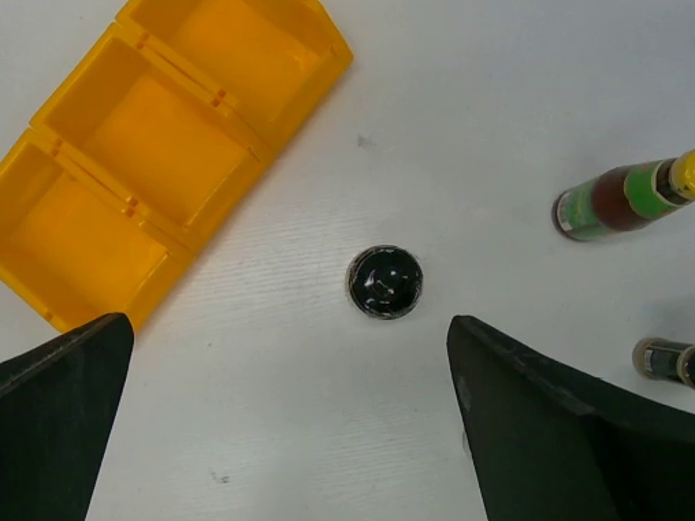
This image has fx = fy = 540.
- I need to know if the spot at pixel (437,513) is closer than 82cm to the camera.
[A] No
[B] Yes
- [B]
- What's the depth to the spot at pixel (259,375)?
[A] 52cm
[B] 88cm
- [A]
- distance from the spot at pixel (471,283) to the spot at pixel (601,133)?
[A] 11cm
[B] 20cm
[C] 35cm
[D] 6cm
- [B]
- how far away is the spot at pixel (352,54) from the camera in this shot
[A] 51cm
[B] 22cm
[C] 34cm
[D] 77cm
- [A]
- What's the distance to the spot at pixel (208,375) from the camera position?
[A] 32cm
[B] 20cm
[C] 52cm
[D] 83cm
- [C]
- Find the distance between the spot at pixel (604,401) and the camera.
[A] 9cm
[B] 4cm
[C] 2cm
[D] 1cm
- [A]
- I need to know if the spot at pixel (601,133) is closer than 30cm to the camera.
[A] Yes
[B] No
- [B]
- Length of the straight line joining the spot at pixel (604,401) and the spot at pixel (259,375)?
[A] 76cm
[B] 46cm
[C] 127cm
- [B]
